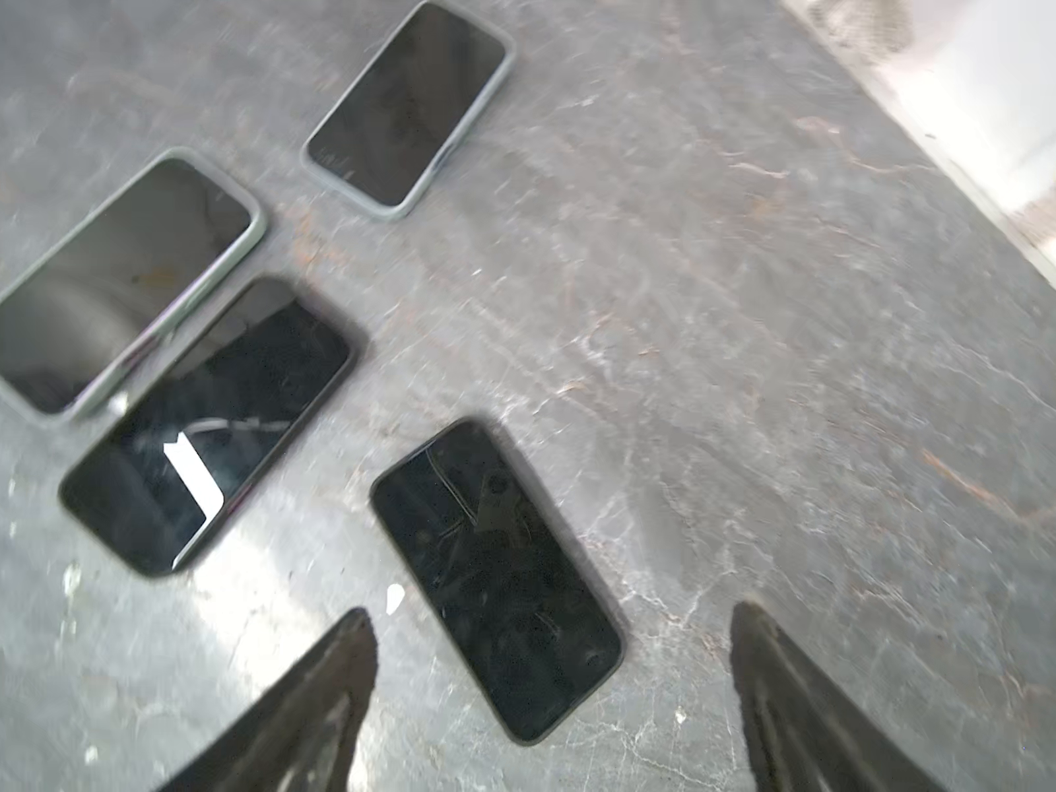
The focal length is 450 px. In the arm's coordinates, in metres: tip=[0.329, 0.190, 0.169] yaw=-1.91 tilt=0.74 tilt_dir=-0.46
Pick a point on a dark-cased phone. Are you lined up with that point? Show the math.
Dark-cased phone: pixel (165, 476)
Where the gripper would land, going straight down: (512, 560)
Offset right in the image ≈ -0.180 m
Offset up in the image ≈ 0.039 m
Image right, in the arm's axes = (cos(yaw), sin(yaw)) = (cos(-1.91), sin(-1.91)) = (-0.333, -0.943)
Image up, in the arm's axes = (-sin(yaw), cos(yaw)) = (0.943, -0.333)
Move = offset right × image right + offset up × image up = -0.180 × (-0.333, -0.943) + 0.039 × (0.943, -0.333) = (0.097, 0.157) m
New position = tip + move = (0.329, 0.190) + (0.097, 0.157) = (0.426, 0.347) m
Distance to move = √(0.097² + 0.157²) = 0.185 m
Lined up (within 0.02 m)? 0.185 ≥ 0.02, so no
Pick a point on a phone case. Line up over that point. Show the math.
Phone case: pixel (389, 212)
Where the gripper would land, going straight down: (512, 560)
Offset right in the image ≈ -0.080 m
Offset up in the image ≈ 0.189 m
Image right, in the arm's axes = (cos(yaw), sin(yaw)) = (cos(-1.91), sin(-1.91)) = (-0.333, -0.943)
Image up, in the arm's axes = (-sin(yaw), cos(yaw)) = (0.943, -0.333)
Move = offset right × image right + offset up × image up = -0.080 × (-0.333, -0.943) + 0.189 × (0.943, -0.333) = (0.205, 0.013) m
New position = tip + move = (0.329, 0.190) + (0.205, 0.013) = (0.534, 0.203) m
Distance to move = √(0.205² + 0.013²) = 0.205 m
Already lined up (within 0.02 m)? 0.205 ≥ 0.02, so no
